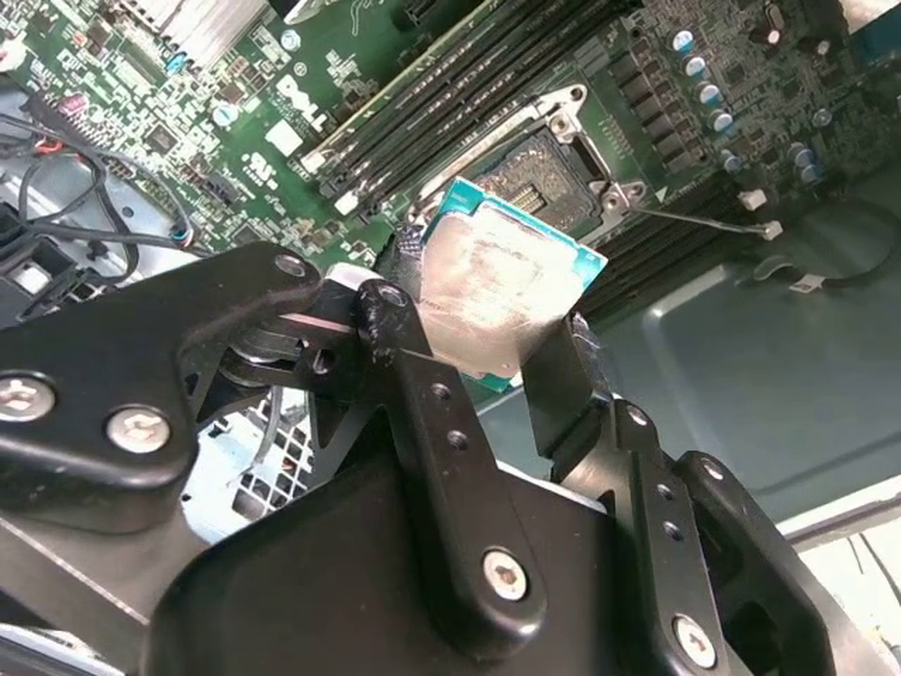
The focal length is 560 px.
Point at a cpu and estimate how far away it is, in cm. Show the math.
Location: (497, 288)
Opposite edges: (422, 251), (550, 323)
Apparent size = sqrt((550 - 422)**2 + (323 - 251)**2) = 147 px
Actual size ~ 3.8 cm
Distance = focal length * actual size / apparent size = 560 * 3.8 / 147 = 14.5 cm
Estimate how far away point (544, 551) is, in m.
0.078
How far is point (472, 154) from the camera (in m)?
0.259
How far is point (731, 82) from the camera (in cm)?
24.0
